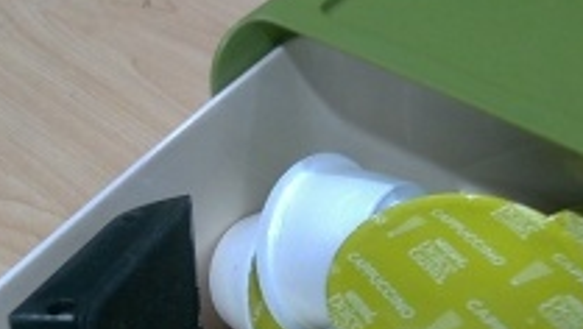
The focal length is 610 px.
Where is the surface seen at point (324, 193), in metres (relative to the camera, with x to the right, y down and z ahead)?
(0.009, 0.007, 0.152)

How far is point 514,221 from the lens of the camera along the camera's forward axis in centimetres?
12.4

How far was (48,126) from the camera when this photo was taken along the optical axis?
32.9cm

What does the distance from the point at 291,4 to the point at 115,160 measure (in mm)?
176

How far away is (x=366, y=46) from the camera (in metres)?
0.147

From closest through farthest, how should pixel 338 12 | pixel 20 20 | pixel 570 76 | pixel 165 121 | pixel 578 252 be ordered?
pixel 578 252
pixel 570 76
pixel 338 12
pixel 165 121
pixel 20 20

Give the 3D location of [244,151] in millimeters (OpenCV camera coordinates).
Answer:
(-13, -3, 170)

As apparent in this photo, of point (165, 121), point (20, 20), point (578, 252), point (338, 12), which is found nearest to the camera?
point (578, 252)

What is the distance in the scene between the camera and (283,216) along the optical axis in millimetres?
153

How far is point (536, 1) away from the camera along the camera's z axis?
6.44 inches

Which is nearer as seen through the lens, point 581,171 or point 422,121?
point 581,171

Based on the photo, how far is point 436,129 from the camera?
16.5 centimetres

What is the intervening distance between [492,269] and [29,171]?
255mm

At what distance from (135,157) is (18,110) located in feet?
0.256

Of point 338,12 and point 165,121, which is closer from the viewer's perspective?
point 338,12

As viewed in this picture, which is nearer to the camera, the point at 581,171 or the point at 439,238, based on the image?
the point at 439,238

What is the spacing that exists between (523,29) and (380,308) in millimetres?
87

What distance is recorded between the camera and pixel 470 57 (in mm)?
147

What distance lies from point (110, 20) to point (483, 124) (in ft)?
0.974

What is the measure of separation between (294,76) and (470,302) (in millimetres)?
88

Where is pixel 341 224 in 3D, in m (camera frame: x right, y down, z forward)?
(0.012, 0.015, 0.146)

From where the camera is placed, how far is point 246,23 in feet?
0.511

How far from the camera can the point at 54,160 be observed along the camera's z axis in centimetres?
31.1
